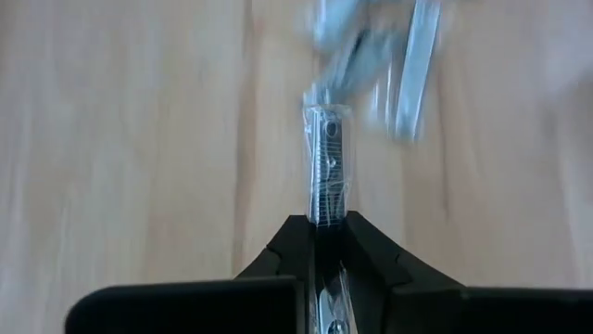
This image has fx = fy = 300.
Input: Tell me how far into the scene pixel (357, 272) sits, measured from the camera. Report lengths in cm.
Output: 7.8 cm
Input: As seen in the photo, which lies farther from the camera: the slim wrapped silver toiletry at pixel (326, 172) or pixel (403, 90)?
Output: pixel (403, 90)
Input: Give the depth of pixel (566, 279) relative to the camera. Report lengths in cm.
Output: 16.1 cm
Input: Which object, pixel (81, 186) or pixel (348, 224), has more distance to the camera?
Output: pixel (81, 186)
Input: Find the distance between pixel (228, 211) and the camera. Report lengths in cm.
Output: 16.6 cm
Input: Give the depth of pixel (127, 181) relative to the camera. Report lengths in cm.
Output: 16.7 cm
